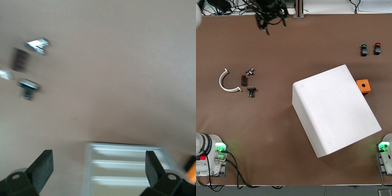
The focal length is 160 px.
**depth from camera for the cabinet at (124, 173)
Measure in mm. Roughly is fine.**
512 millimetres

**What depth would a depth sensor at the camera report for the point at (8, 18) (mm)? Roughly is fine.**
458 millimetres

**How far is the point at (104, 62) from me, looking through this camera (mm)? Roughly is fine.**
488 millimetres

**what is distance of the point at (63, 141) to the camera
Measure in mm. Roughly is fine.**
598 millimetres

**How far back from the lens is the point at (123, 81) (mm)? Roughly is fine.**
506 millimetres

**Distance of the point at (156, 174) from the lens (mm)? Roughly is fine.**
110 millimetres

